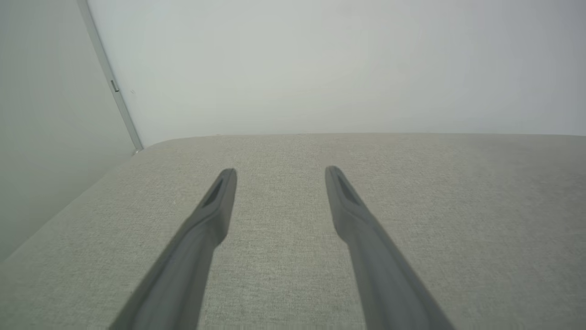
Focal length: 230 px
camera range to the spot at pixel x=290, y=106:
67.2cm.
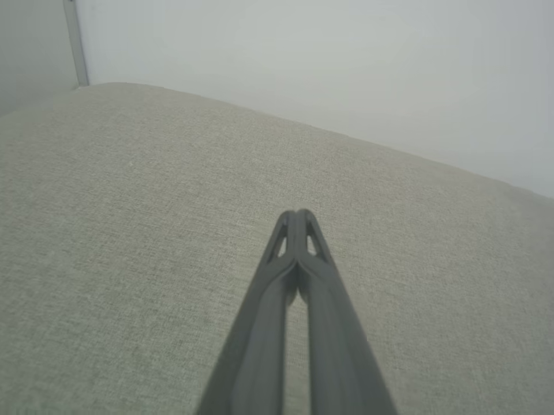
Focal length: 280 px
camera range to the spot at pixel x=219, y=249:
23.4cm.
